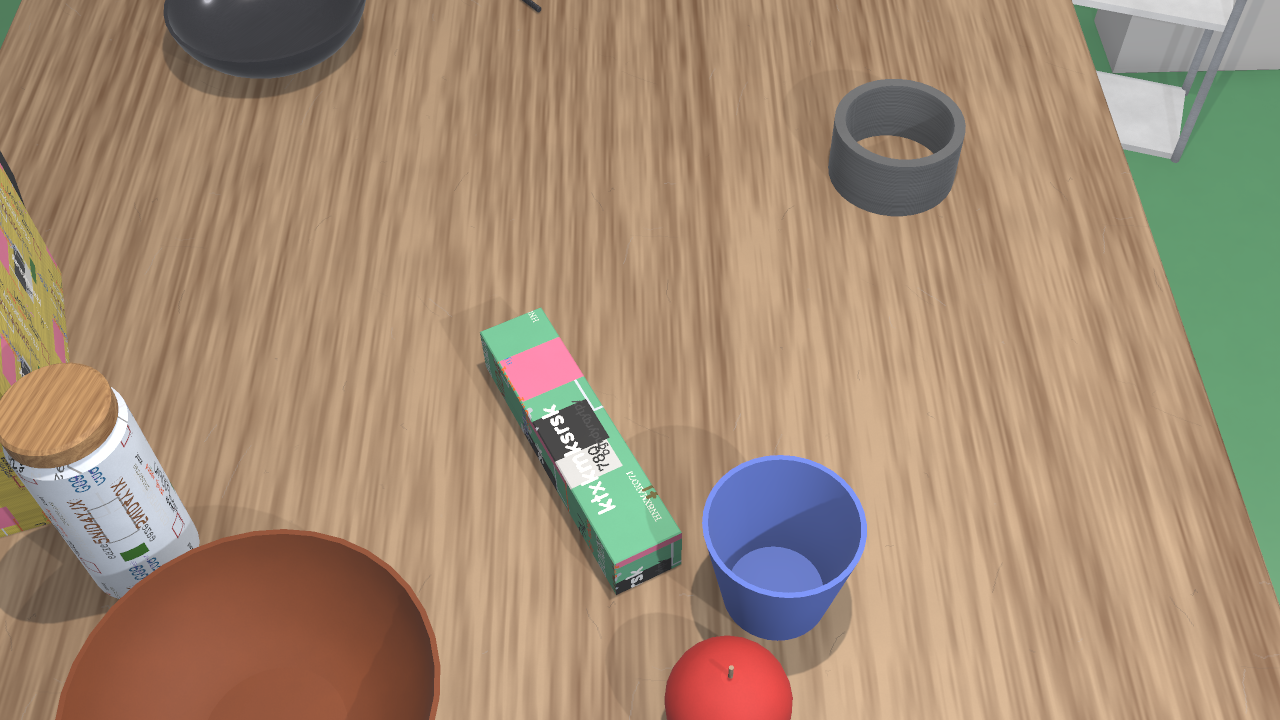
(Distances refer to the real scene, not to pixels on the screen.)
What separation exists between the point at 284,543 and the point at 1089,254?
0.565 metres

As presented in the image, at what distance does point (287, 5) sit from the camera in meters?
1.078

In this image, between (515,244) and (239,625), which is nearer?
(239,625)

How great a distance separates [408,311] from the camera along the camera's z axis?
882mm

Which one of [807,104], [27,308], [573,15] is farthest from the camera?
[573,15]

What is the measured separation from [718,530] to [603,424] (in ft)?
0.340

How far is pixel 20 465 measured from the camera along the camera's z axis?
648mm

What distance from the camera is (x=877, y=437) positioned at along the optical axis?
0.814m

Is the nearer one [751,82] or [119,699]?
[119,699]

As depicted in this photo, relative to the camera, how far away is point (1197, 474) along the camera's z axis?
0.793 metres

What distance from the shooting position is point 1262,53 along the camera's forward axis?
6.814 feet

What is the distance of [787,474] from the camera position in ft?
2.366

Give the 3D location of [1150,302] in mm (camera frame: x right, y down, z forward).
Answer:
(342, -38, 876)

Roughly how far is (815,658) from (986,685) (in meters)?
0.093

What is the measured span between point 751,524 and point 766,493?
0.025 meters

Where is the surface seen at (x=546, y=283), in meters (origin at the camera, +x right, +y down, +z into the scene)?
(-0.064, -0.052, 0.896)

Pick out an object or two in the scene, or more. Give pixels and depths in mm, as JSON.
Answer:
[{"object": "bowl", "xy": [262, 33], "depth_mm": 1058}]

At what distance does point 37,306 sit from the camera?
2.682ft
